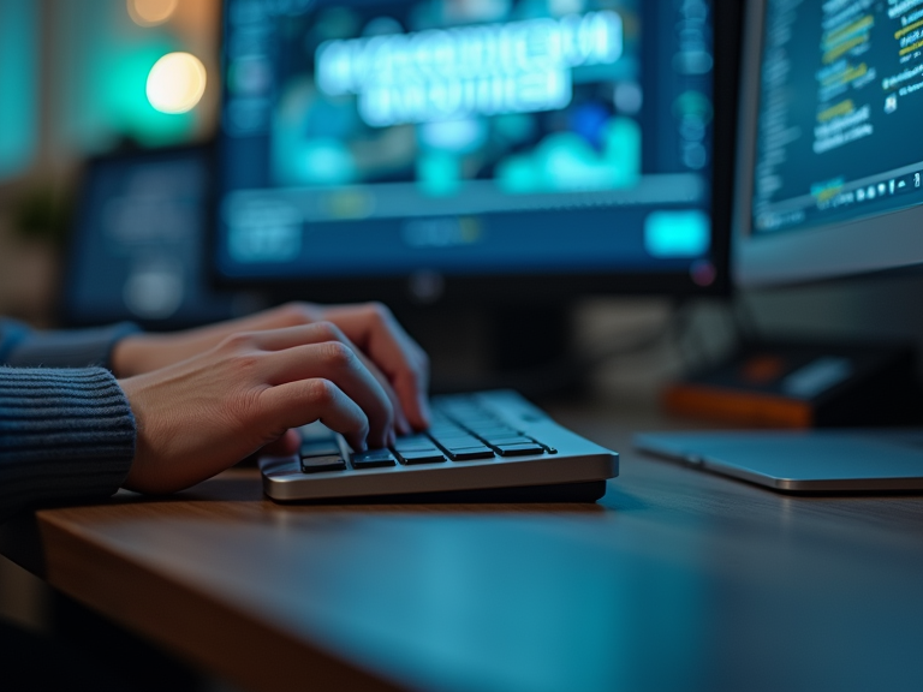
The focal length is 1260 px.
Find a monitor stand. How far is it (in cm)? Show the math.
Position in the image: (499, 349)
Edges: (403, 324), (582, 371)
Span in the image = sqrt((582 - 403)^2 + (371 - 324)^2) = 185 px
Physical span: about 17.9 cm
Depth = focal length * physical span / span in the image = 1260 * 17.9 / 185 = 121.9 cm
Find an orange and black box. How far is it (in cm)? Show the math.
Position in the image: (807, 387)
Edges: (664, 392), (922, 382)
Span in the image = sqrt((922 - 664)^2 + (392 - 382)^2) = 258 px
Physical span: about 17.9 cm
Depth = focal length * physical span / span in the image = 1260 * 17.9 / 258 = 87.4 cm
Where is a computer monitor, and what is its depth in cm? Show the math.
Position in the image: (142, 242)
Edges: (131, 320), (154, 150)
Span in the image = sqrt((154 - 131)^2 + (320 - 150)^2) = 172 px
Physical span: about 18.7 cm
Depth = focal length * physical span / span in the image = 1260 * 18.7 / 172 = 137.0 cm
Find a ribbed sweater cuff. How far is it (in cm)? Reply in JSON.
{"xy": [54, 436], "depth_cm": 56.8}
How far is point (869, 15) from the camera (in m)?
0.697
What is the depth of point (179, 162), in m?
1.384
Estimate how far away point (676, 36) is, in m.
0.993
